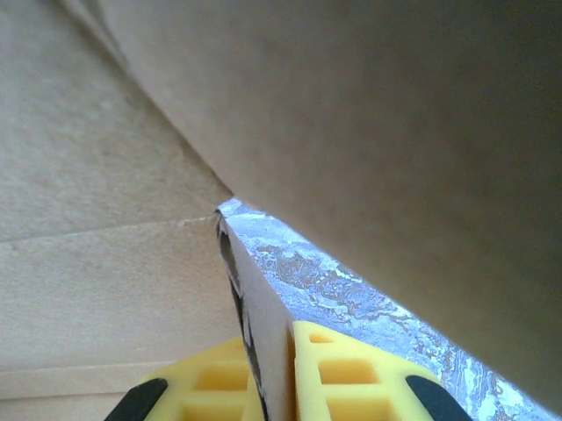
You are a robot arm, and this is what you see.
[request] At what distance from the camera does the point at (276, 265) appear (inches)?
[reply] 10.9 in
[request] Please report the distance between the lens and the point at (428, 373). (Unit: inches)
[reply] 2.6 in
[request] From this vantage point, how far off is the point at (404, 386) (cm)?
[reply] 6.0 cm
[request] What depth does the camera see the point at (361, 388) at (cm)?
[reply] 6.0 cm
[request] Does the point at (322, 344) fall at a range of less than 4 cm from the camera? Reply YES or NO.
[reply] NO
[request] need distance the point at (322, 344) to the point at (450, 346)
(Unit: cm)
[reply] 18.3 cm
